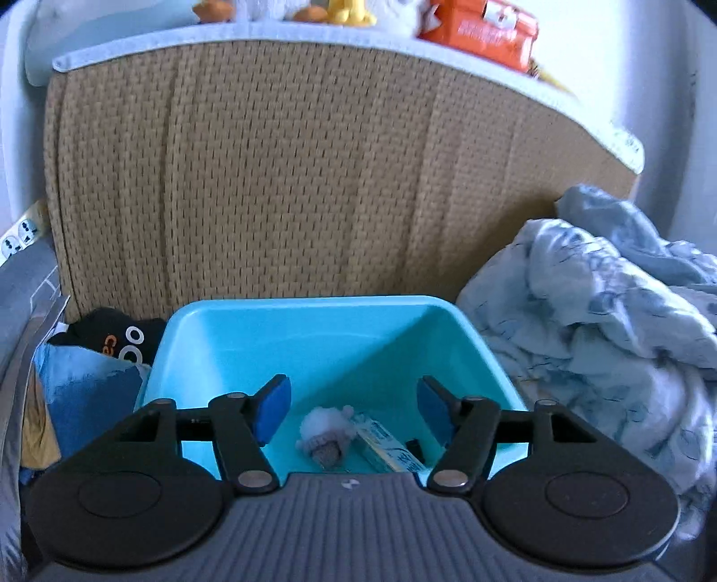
How much further from the lens than the point at (570, 454) is the point at (199, 191)? Use millimeters. A rough figure will do. 311
How much further from the lens than the point at (251, 83) is the tan woven panel at (286, 170)? Use millimeters. A rough figure will do. 68
Check whether the distance from the camera to the point at (386, 73) exceeds 200 mm. True or false? true
Can you tell how far the point at (152, 225) is from the camera? Use millimeters. A rough figure will do. 373
